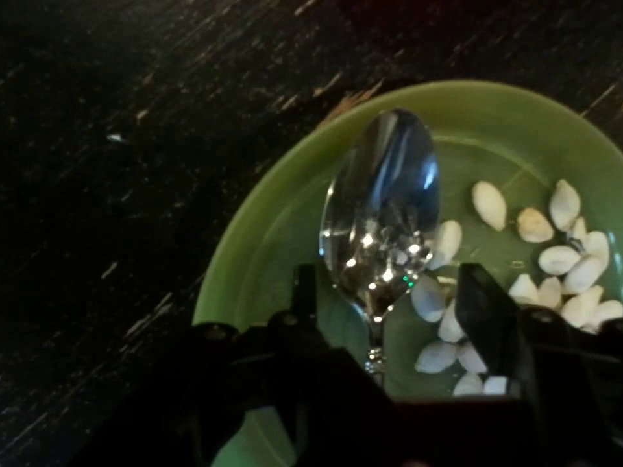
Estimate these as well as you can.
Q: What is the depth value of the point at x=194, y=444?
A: 9.4 cm
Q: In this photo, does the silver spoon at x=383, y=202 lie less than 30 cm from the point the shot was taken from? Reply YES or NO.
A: YES
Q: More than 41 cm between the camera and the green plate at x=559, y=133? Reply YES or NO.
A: NO
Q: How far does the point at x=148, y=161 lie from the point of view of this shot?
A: 15.7 cm
